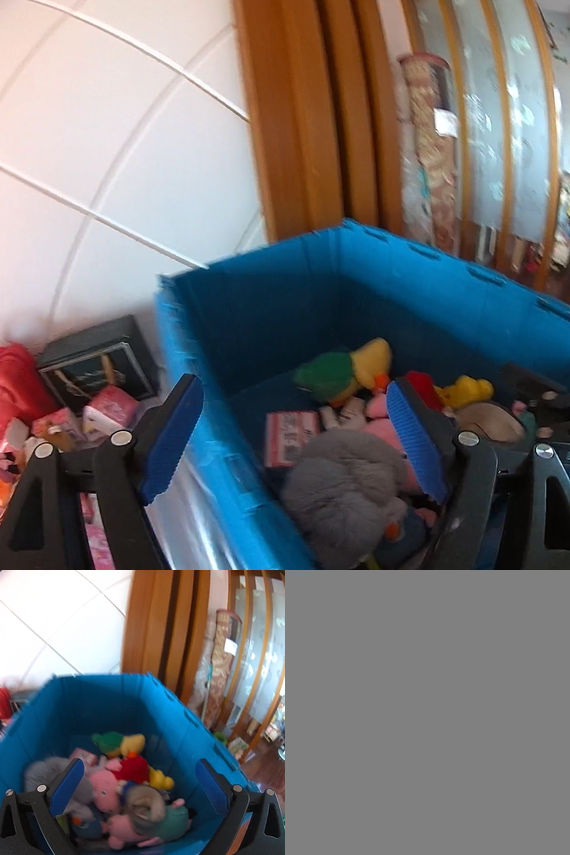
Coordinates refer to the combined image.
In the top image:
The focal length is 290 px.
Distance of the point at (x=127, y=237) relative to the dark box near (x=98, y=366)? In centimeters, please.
37.1 centimeters

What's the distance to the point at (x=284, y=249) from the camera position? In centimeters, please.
63.1 centimeters

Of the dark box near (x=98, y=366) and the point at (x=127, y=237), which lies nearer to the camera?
The dark box near (x=98, y=366)

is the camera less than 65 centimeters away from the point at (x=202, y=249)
No

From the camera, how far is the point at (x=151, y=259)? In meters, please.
0.813 meters

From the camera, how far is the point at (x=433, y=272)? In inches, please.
17.6 inches

